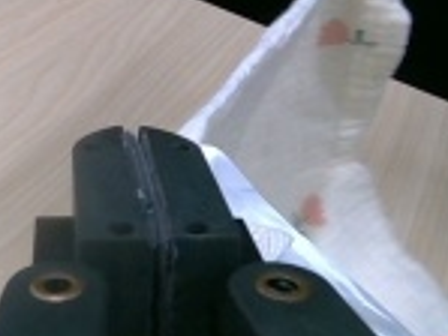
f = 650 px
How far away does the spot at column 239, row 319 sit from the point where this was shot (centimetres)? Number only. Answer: 6.9
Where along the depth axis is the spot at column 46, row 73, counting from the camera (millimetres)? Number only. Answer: 457
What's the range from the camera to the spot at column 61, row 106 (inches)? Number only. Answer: 17.1
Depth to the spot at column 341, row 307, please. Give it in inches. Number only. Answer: 2.9
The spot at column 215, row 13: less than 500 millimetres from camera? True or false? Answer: false
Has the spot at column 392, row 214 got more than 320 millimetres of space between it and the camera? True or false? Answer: true
